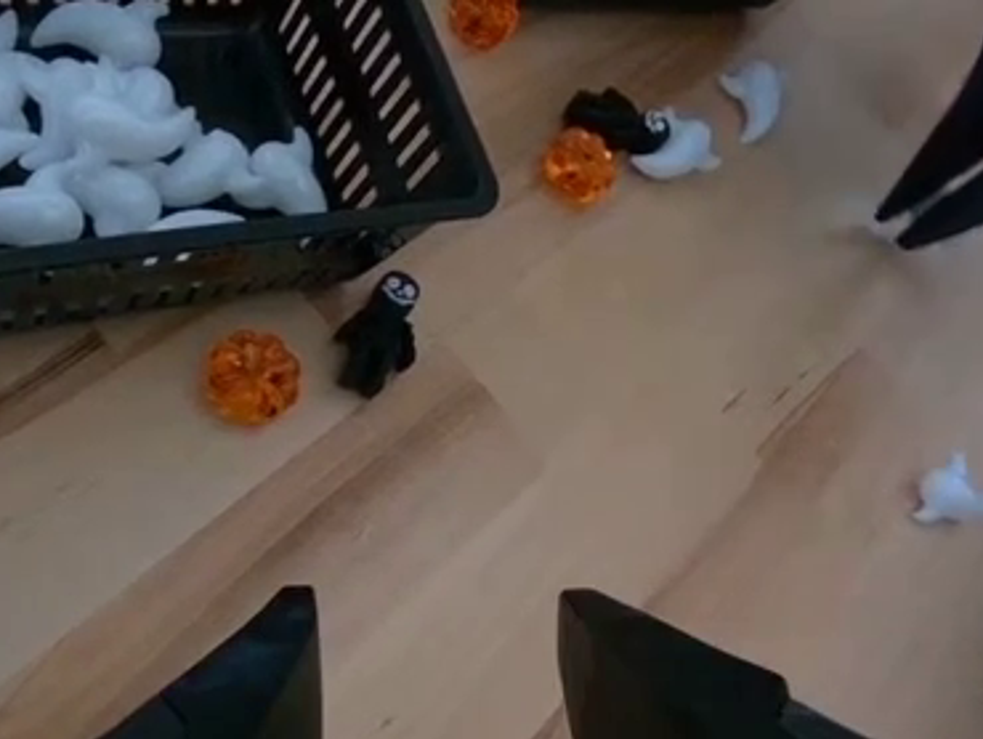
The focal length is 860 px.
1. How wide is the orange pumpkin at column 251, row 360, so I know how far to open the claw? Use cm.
2.3 centimeters.
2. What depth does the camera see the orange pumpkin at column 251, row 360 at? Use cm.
21.1 centimeters.
